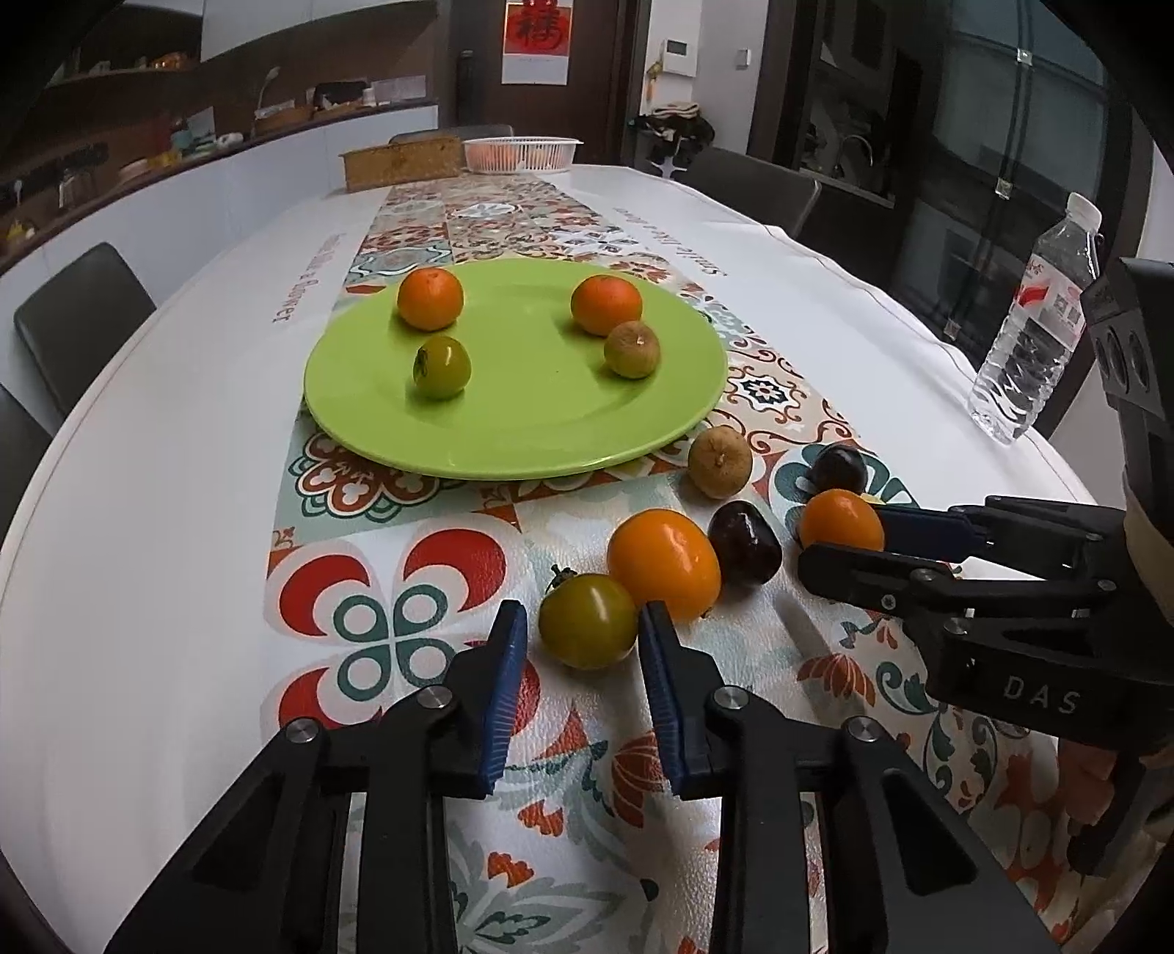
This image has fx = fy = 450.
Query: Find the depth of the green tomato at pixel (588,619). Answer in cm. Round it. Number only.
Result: 11
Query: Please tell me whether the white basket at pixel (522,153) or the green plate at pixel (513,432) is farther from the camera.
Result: white basket
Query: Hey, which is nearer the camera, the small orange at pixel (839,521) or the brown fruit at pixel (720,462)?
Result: small orange
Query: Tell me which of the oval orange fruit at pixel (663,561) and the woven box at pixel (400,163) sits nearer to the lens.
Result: oval orange fruit
